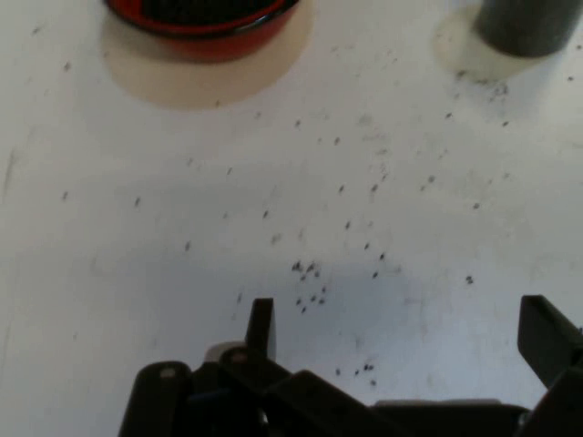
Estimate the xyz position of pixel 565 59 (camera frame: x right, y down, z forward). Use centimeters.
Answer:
(18.4, -10.7, 37.4)

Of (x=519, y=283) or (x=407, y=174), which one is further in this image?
(x=407, y=174)

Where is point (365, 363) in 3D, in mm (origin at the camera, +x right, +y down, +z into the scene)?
(40, 79, 298)

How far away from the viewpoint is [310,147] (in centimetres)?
36.4

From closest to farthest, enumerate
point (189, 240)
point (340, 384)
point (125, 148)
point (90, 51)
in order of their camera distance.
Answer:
point (340, 384) < point (189, 240) < point (125, 148) < point (90, 51)

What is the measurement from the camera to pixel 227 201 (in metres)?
0.352

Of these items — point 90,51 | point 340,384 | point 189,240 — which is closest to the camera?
point 340,384

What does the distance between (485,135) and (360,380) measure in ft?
0.577

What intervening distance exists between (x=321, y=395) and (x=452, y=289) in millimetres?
220

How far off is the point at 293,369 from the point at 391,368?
0.171 feet

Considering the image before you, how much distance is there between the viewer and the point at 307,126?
0.372m

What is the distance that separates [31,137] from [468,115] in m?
0.300

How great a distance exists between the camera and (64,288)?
0.336 meters

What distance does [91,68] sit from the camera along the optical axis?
16.30 inches

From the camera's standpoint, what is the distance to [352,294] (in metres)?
0.315

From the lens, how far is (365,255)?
325mm

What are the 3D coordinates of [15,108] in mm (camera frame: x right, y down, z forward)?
(-200, -80, 404)

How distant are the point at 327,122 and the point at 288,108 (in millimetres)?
30

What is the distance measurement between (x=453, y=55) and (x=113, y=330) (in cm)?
28.6

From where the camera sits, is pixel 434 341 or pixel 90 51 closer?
pixel 434 341

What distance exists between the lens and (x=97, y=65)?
1.361ft

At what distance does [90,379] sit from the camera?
1.015 feet

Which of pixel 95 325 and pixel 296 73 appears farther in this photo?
pixel 296 73
